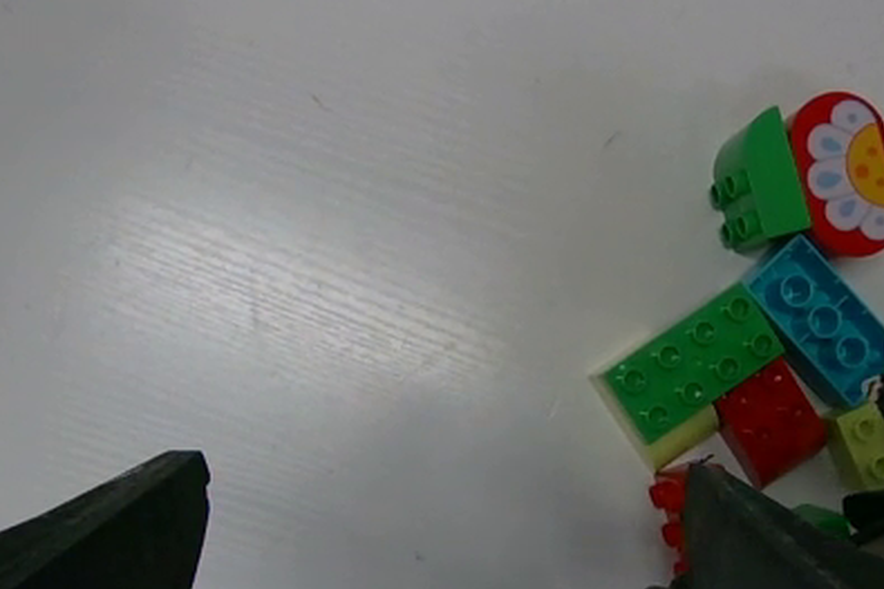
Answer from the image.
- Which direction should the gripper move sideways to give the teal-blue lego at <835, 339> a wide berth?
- left
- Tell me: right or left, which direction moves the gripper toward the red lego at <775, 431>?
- right
